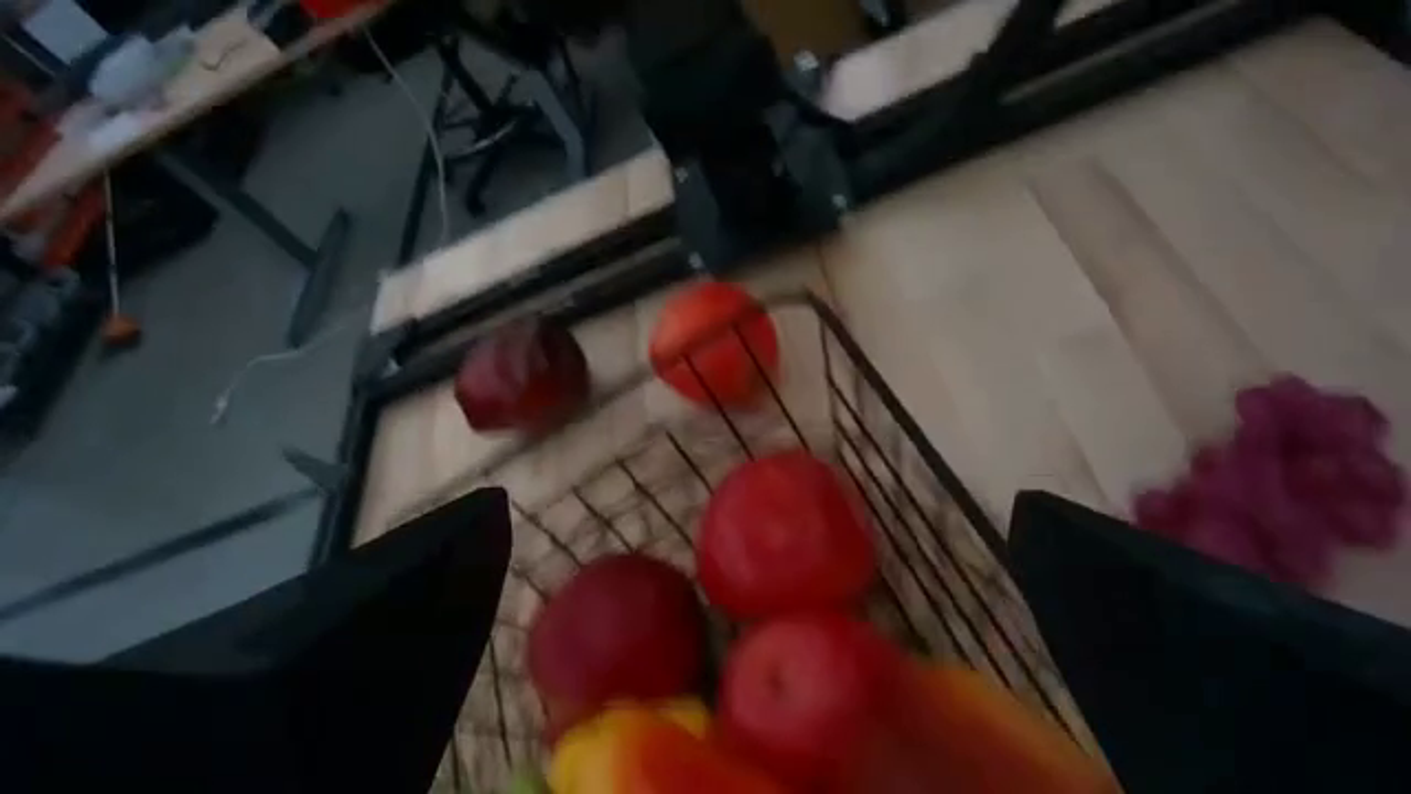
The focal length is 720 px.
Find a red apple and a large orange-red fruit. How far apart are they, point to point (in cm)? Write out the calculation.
Red apple: at (521, 378), depth ≈ 46.5 cm
Large orange-red fruit: at (713, 323), depth ≈ 40.4 cm
Gap across the image ≈ 12.8 cm
Depth gap = 46.5 - 40.4 = 6.1 cm
Total distance = √(gap across the image² + depth gap²) = √(12.8² + 6.1²) = 14.2 cm
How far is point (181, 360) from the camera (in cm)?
325.9
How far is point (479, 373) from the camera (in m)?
0.48
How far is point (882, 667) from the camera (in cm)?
24.7
